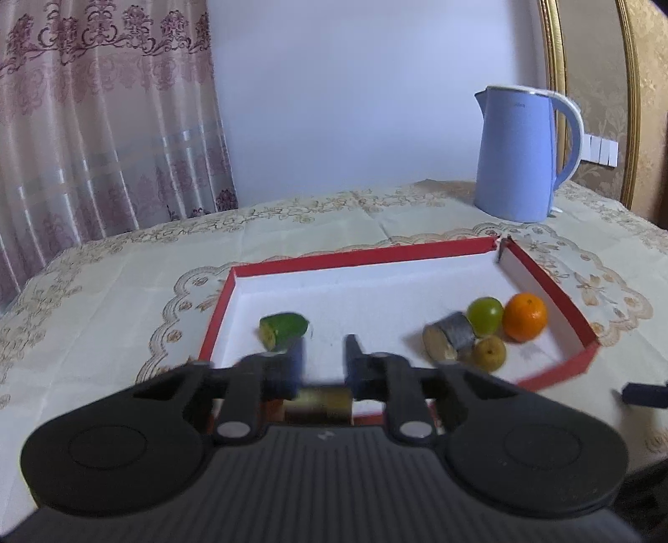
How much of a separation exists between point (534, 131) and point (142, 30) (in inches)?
45.87

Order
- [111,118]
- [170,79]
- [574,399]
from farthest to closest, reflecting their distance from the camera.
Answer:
[170,79]
[111,118]
[574,399]

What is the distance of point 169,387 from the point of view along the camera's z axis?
7.8 cm

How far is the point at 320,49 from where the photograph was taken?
2.969 ft

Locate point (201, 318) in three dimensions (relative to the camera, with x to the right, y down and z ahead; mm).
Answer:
(-130, 55, 305)

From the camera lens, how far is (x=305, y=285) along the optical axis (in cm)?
32.8

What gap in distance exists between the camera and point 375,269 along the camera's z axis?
1.077 feet

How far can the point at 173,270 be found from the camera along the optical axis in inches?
15.68

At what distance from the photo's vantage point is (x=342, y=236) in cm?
44.2

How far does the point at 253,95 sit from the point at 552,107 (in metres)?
1.024

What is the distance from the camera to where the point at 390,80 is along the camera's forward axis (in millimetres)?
916

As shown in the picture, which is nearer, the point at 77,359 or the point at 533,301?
the point at 533,301

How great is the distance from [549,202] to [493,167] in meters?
0.129

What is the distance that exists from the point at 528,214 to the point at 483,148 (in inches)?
5.44

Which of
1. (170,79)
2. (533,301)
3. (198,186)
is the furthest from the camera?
(198,186)

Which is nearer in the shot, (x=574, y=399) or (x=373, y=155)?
(x=574, y=399)

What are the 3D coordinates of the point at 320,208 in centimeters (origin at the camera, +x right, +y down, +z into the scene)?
(-1.0, -10.2, 55.3)

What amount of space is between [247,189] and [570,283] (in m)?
1.206

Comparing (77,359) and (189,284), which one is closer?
(77,359)

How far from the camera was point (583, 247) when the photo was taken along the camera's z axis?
355 millimetres

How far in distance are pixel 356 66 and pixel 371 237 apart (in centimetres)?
80.6

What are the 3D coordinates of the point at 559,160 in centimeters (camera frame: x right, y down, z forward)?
(74.6, -33.4, 74.8)

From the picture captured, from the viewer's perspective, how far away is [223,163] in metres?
1.207
